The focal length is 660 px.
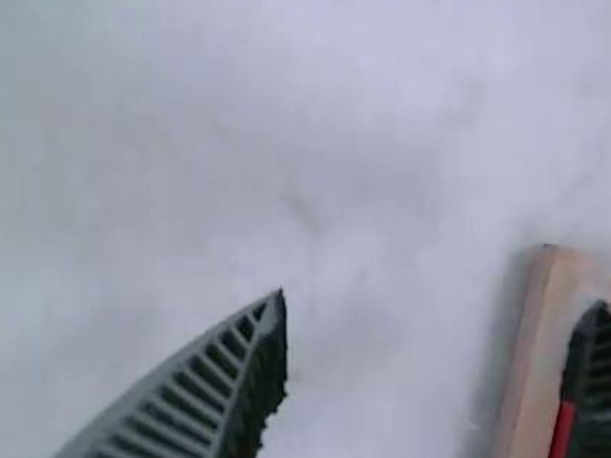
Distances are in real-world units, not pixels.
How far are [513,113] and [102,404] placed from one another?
11.4 centimetres

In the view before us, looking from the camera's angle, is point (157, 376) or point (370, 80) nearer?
point (157, 376)

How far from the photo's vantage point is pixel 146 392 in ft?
0.324

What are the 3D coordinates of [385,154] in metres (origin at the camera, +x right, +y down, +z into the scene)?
(0.018, -0.017, 0.151)

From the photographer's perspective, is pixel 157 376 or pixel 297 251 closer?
pixel 157 376

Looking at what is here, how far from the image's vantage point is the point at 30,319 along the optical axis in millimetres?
150

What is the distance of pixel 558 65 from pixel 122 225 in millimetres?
106

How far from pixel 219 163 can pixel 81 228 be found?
33 millimetres

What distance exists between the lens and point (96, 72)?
14.7 centimetres

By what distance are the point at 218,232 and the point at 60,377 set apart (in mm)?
47

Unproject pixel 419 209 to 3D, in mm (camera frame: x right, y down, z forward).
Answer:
(26, -5, 152)

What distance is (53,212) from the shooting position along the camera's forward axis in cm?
14.8

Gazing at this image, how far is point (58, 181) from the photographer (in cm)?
14.8

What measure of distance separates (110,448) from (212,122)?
0.259ft

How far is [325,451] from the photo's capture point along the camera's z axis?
0.508 feet

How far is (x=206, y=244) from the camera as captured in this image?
0.493 feet

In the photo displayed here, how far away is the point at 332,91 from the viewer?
0.490 ft

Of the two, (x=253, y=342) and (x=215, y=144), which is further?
(x=215, y=144)

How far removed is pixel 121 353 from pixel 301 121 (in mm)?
66

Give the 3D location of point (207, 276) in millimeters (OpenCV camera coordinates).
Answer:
(-22, 11, 151)

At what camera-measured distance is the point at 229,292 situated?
0.496 feet
